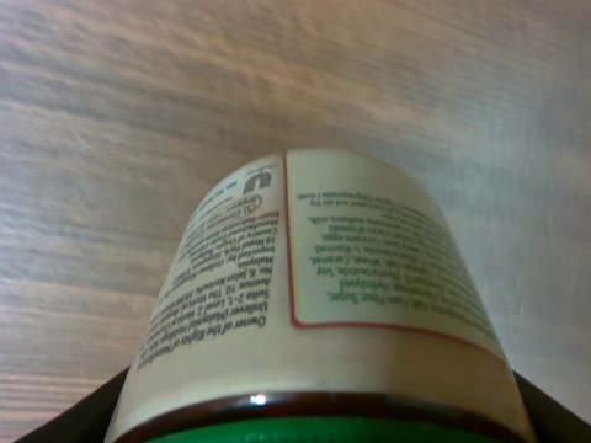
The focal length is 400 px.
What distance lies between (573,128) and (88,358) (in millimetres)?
216

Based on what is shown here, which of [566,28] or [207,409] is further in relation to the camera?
[566,28]

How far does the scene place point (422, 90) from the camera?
0.135 m

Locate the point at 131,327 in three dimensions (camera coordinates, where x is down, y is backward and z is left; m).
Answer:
(0.043, -0.165, 0.066)

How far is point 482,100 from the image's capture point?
0.140 metres

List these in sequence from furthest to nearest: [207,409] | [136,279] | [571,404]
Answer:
1. [571,404]
2. [136,279]
3. [207,409]

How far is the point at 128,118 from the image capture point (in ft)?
0.422

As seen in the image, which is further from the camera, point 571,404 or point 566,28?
point 571,404

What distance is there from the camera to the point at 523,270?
179 mm

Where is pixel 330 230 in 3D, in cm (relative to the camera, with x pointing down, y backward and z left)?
(0.1, -6.5, -0.6)

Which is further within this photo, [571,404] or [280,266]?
[571,404]

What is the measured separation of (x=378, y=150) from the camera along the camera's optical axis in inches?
5.65

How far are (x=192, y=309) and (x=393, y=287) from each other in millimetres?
31

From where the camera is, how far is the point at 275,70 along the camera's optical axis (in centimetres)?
12.7

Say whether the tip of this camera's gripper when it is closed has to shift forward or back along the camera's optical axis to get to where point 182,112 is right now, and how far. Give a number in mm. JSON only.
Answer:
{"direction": "forward", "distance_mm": 35}

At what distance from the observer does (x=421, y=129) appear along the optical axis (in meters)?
0.142

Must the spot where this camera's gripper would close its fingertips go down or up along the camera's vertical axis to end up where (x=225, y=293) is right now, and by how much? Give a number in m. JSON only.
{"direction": "up", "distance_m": 0.024}

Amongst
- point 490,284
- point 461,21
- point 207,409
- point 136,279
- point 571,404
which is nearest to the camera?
point 207,409

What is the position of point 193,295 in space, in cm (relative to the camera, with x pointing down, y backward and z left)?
(1.2, -6.6, 1.6)

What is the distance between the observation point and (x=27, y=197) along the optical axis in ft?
0.446

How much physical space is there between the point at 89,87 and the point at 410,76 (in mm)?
102

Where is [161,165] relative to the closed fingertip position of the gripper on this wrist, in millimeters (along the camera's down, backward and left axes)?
(-53, -42, 51)

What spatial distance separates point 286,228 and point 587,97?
5.73 inches

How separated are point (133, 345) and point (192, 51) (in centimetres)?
11.8

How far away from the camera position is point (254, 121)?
0.438 feet

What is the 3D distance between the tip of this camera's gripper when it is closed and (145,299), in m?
0.091

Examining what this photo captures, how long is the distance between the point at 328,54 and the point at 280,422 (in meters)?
0.111
